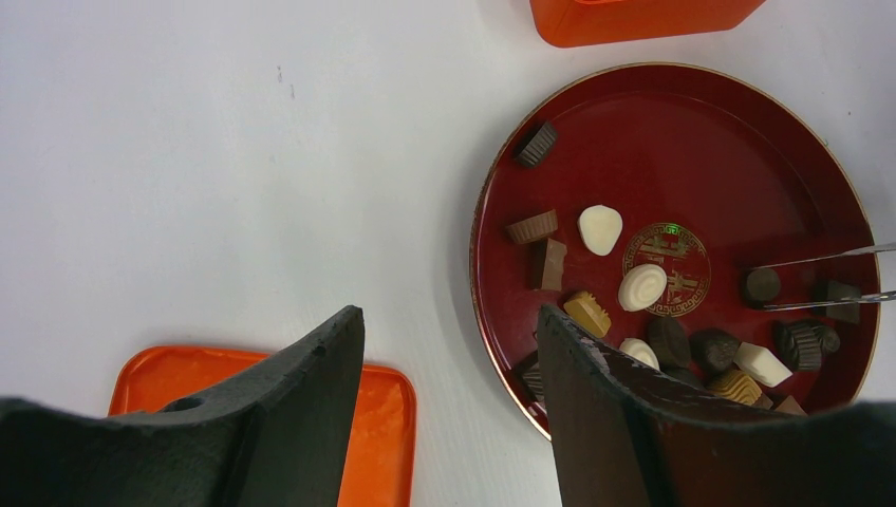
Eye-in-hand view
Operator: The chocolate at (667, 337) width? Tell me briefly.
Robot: Just about 25mm.
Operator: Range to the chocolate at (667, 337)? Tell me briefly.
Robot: Estimated at 313mm.
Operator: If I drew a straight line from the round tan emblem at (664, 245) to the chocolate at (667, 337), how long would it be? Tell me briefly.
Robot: Just about 69mm.
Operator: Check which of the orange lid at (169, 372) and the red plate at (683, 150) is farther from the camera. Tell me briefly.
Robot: The red plate, by depth.
